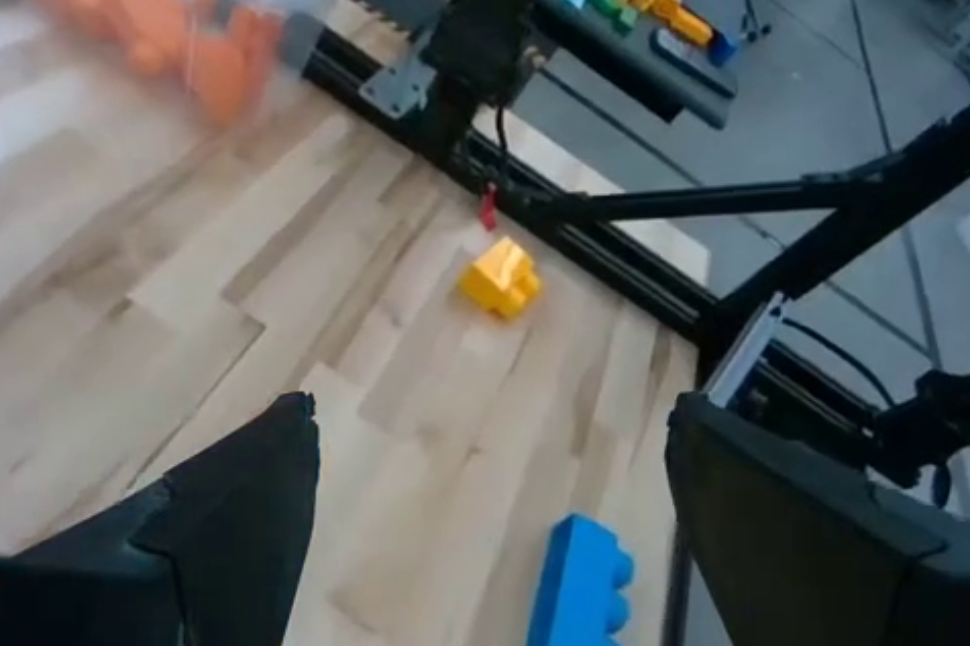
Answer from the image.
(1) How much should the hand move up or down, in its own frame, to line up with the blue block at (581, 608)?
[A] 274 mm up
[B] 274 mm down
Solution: B
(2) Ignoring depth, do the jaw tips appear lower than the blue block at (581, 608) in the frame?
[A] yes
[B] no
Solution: B
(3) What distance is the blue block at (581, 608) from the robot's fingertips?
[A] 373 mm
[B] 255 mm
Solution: A
